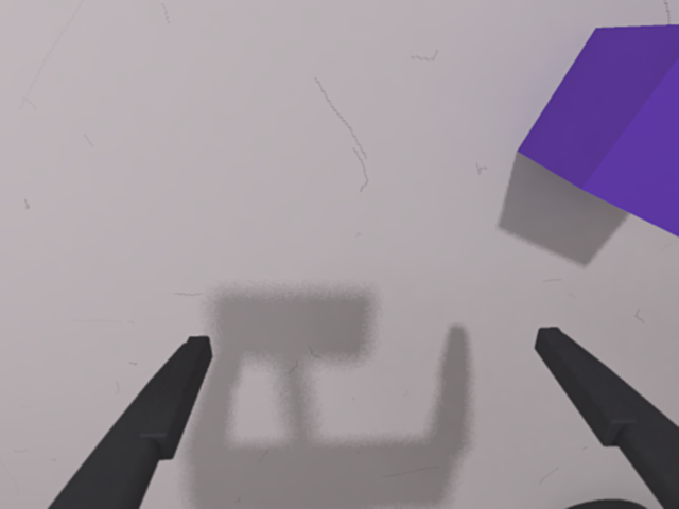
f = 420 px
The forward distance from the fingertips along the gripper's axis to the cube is 2.1 cm.
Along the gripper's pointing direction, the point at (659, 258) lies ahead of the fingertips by 6.8 cm.
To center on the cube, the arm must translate right.
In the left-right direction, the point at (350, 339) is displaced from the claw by 0.4 cm left.
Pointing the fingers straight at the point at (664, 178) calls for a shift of 8.8 cm right and 4.6 cm up.
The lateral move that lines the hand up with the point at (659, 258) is 14.1 cm right.
